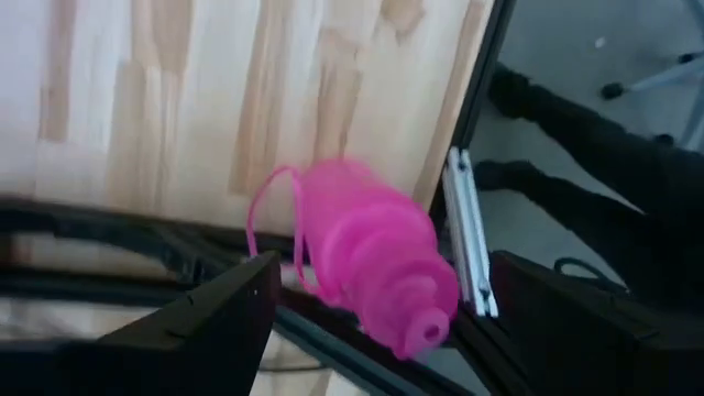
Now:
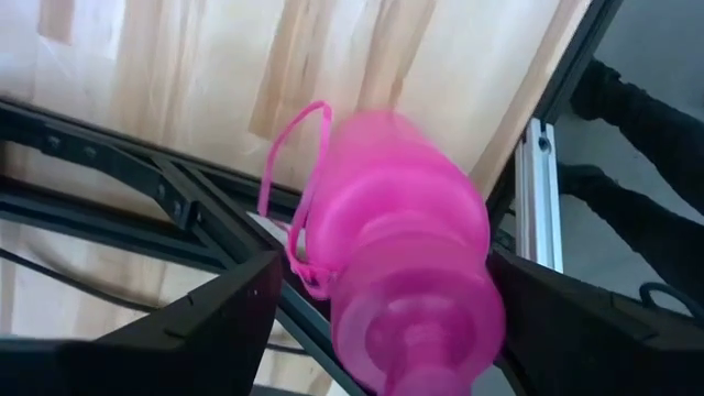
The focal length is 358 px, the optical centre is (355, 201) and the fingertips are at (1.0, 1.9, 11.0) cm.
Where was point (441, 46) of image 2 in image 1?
[372, 106]
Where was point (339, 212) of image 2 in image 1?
[334, 246]
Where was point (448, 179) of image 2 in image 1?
[401, 207]
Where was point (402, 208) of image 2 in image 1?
[376, 231]
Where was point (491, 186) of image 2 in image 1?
[430, 201]
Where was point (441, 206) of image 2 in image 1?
[402, 224]
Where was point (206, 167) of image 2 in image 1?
[196, 228]
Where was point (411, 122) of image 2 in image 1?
[359, 165]
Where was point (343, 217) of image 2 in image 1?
[338, 248]
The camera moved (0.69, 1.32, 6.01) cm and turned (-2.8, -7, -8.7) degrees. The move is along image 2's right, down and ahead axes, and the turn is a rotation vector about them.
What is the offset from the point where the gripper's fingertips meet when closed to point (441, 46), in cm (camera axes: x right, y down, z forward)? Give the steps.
In image 1: (372, 106)
Lens distortion: small
With the camera's turn undone = (372, 106) rotated by (2.8, 7, 8.7) degrees = (433, 93)
Disparity in y = 93 − 46 = 47 px
Pixels from centre = 93 − 201 = -108 px
Depth = (focal length × move down − pixels from centre × move ahead) / disparity = (358 × 1.32 − (-108) × 6.01) / 47 = (472.56 − (-649.08)) / 47 = 1121.64 / 47 = 23.9 cm
Right of the camera = (x − centre x) × depth / focal length = (441 − 355) × 23.9 / 358 = 5.7 cm
Down from the camera = (y − centre y) × depth / focal length = (46 − 201) × 23.9 / 358 = -10.3 cm
From the fingertips = (right, down, depth) − fingertips = (5.7, -10.3, 23.9) − (1.0, 1.9, 11.0) = (4.7, -12.2, 12.9) cm
Between the fingers? no
